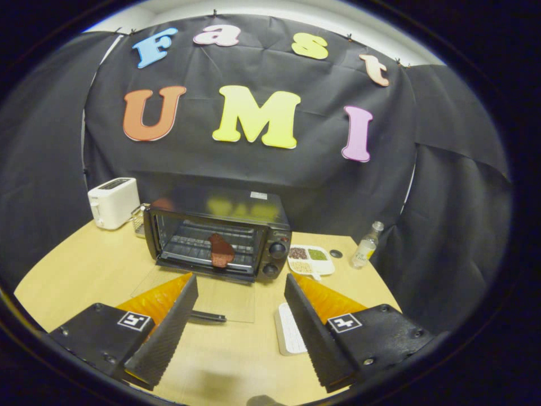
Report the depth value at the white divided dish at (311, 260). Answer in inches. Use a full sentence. Looking through the camera, the white divided dish at (311, 260) is about 21.9 in away.
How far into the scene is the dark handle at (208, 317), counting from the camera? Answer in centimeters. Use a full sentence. The dark handle at (208, 317) sits 27.3 cm from the camera.
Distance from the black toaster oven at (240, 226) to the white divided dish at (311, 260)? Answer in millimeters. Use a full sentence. The Euclidean distance from the white divided dish at (311, 260) to the black toaster oven at (240, 226) measures 310 mm.
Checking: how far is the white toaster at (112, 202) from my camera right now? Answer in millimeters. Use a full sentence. The camera sees the white toaster at (112, 202) at a depth of 448 mm.
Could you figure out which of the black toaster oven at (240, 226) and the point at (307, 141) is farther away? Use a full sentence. Out of the black toaster oven at (240, 226) and the point at (307, 141), the one further from the camera is the point at (307, 141).
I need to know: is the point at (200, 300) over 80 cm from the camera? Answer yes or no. No.
